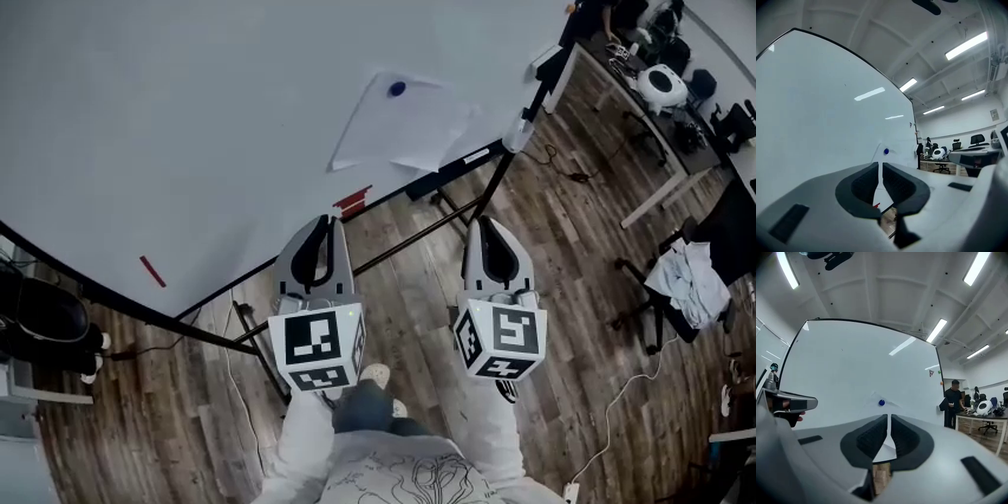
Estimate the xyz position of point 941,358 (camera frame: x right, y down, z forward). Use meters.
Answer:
(3.650, -1.237, 3.661)

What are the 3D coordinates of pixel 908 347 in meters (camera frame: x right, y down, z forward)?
(0.205, -0.235, 0.527)

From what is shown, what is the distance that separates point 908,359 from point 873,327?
1.161 feet

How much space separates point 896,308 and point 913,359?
2.626 m

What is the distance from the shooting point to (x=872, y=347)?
0.449 metres

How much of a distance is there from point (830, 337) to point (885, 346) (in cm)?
36.0

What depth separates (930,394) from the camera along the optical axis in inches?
18.72

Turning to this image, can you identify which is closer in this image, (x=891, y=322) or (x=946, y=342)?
(x=946, y=342)

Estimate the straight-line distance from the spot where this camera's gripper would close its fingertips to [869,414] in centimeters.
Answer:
28.4

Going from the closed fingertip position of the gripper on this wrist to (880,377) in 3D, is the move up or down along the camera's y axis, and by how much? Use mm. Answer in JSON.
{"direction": "up", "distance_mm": 57}

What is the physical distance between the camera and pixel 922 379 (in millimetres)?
486

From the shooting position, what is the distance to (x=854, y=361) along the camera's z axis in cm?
39.7

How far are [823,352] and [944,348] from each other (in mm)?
4829

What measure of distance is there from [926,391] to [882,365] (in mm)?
365

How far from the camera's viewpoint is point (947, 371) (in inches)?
138.29

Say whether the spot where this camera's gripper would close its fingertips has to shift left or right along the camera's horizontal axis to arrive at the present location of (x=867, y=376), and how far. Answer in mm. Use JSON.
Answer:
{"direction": "left", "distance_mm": 77}

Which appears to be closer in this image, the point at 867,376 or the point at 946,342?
the point at 867,376

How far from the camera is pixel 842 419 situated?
314mm

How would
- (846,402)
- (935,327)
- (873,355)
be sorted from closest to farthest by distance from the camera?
1. (846,402)
2. (873,355)
3. (935,327)

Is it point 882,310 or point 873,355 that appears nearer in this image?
point 873,355

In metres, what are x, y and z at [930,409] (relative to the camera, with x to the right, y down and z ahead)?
(0.346, 0.227, 0.447)

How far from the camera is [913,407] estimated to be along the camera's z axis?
1.373 feet

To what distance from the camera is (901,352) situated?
0.496 metres

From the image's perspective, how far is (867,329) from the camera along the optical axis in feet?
1.558

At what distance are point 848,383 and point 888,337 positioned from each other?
1.347ft

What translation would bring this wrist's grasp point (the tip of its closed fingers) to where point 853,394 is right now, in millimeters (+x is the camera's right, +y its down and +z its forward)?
(-143, 27, 250)

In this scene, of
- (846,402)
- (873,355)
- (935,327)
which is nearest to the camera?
(846,402)
